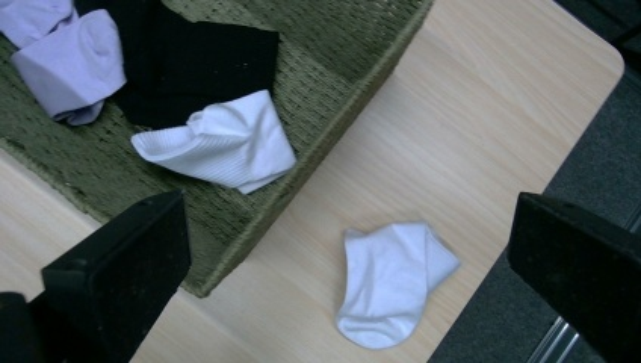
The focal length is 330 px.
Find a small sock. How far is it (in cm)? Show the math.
Pixel: (230, 148)
Edges: (199, 113), (227, 186)
Apparent span = √((227 - 199)² + (186 - 113)²) = 78 px
Real span ≈ 7.1 cm
Depth = focal length · real span / apparent span = 330 · 7.1 / 78 = 30.0 cm
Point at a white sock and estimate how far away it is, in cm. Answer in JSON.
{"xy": [401, 262], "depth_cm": 30.6}
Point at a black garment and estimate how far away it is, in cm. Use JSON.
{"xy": [201, 64], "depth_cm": 32.2}
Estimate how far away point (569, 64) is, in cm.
35.3
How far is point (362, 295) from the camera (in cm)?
30.2
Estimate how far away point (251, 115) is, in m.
0.30
